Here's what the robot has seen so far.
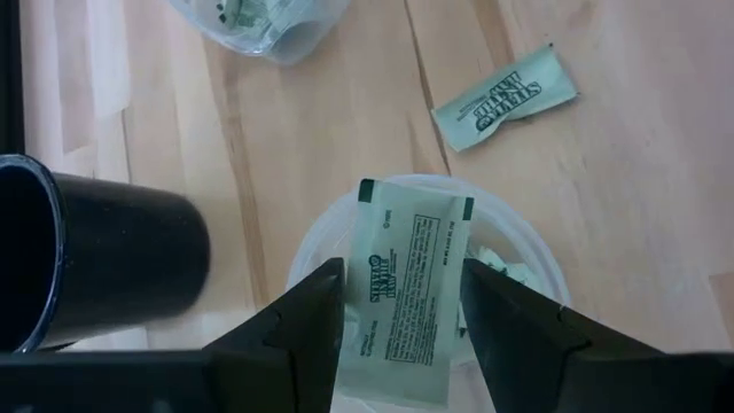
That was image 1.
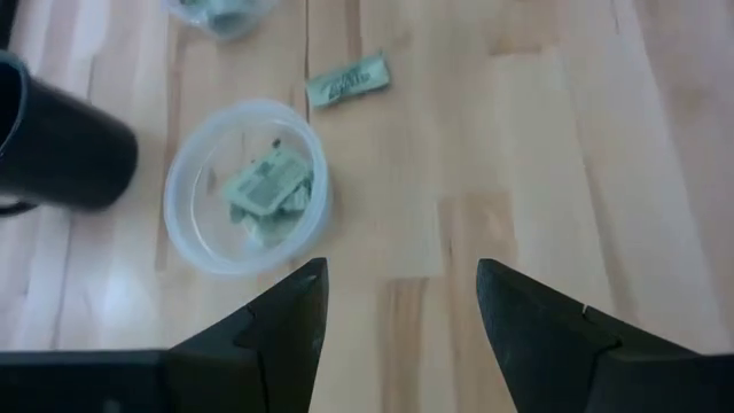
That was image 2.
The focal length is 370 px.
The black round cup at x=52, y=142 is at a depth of 24.8 centimeters.
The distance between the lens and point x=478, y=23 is 25.5 centimeters.
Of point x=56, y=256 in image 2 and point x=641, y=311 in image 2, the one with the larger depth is point x=56, y=256 in image 2.
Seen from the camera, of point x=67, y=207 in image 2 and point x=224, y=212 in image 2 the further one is point x=67, y=207 in image 2.
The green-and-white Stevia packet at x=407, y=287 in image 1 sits 9.6 centimeters from the camera.
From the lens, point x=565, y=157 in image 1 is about 16.7 centimeters away.
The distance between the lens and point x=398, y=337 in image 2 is 22.2 centimeters.
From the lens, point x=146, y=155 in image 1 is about 27.1 centimeters away.
